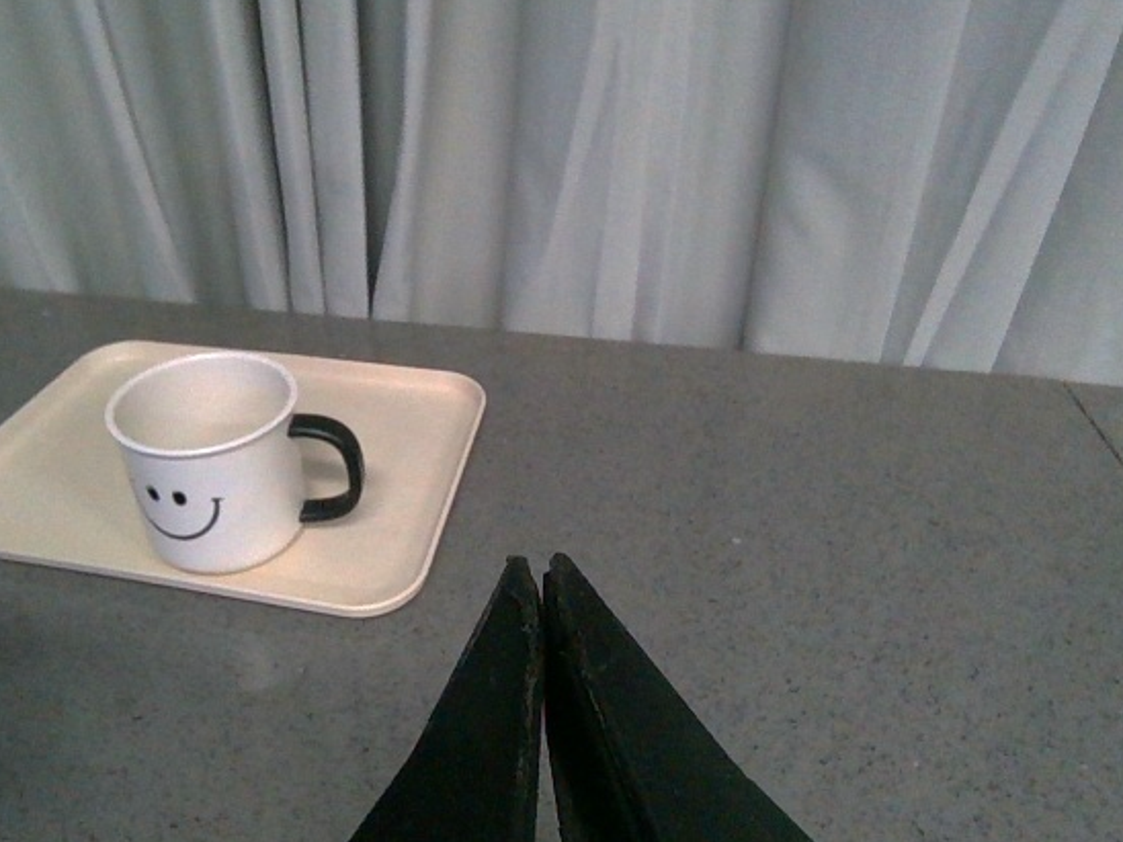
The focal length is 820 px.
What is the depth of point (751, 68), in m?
0.530
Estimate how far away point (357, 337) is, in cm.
66.4
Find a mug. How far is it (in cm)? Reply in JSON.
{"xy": [201, 427], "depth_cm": 46.3}
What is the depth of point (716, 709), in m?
0.357
